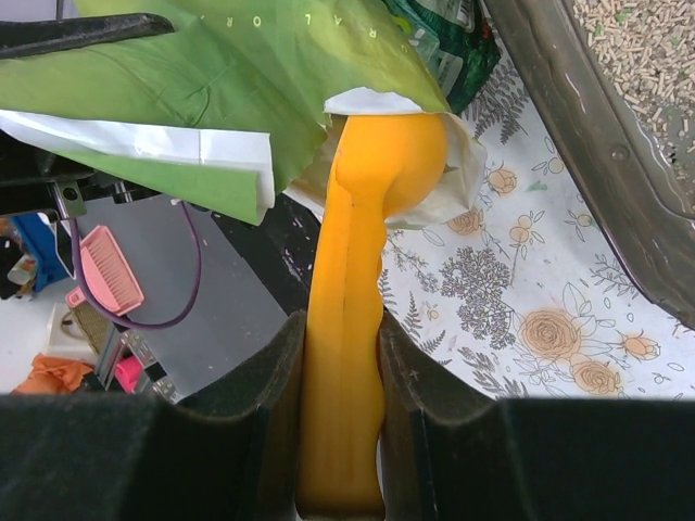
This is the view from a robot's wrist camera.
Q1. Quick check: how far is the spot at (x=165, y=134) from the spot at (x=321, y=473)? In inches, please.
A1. 4

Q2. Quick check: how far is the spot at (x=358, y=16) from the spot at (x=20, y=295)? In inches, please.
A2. 97

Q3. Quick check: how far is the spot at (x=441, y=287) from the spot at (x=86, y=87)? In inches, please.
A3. 11

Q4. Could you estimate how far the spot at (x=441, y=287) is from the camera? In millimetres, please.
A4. 348

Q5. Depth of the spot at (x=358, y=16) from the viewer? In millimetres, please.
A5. 148

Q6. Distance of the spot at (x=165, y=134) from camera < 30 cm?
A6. yes

